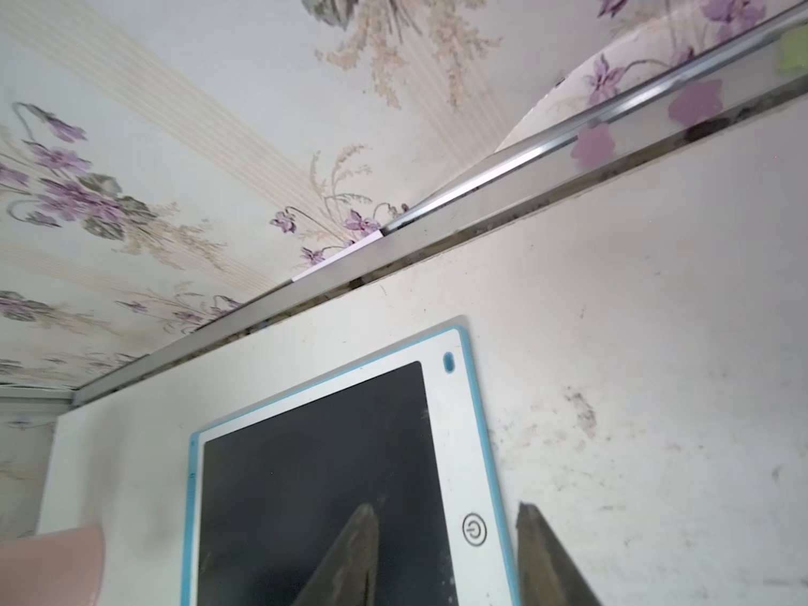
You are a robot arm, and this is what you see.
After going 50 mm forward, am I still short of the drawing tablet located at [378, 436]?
Yes.
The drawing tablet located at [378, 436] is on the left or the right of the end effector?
Left.
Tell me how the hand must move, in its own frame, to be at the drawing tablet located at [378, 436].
Left by 37 mm, down by 65 mm and forward by 99 mm.
